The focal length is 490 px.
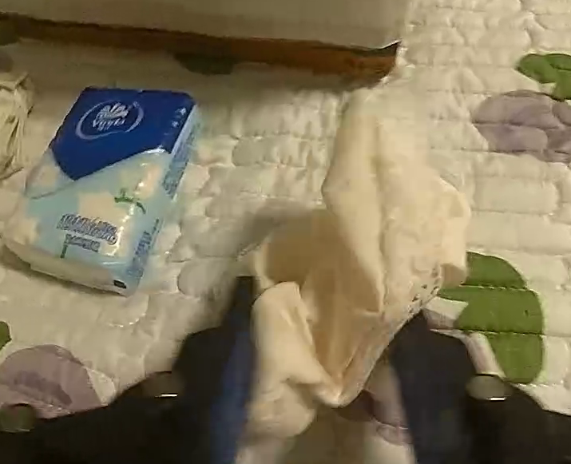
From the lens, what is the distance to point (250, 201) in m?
0.163

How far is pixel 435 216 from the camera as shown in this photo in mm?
102

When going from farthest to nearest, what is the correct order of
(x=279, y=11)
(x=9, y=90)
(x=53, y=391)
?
(x=9, y=90) → (x=279, y=11) → (x=53, y=391)

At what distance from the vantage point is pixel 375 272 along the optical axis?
0.095 m

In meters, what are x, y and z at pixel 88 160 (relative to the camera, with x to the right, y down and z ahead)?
(-0.065, -0.022, 0.151)

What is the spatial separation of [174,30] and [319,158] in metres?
0.076

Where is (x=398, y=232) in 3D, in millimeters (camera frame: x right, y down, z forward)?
(23, 0, 97)

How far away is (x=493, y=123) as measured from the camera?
0.168 m

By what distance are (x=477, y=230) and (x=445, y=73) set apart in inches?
2.92

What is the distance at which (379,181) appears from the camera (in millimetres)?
103

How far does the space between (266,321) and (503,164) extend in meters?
0.105

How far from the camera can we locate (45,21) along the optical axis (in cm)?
19.1

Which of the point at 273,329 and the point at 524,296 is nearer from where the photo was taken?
the point at 273,329

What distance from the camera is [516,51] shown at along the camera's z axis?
0.184 metres

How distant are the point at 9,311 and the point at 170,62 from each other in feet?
0.395

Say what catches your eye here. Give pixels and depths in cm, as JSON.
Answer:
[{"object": "blue tissue pack", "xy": [105, 180], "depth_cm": 14.8}]

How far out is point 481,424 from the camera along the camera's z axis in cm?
7.4

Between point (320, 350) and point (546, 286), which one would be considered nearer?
point (320, 350)
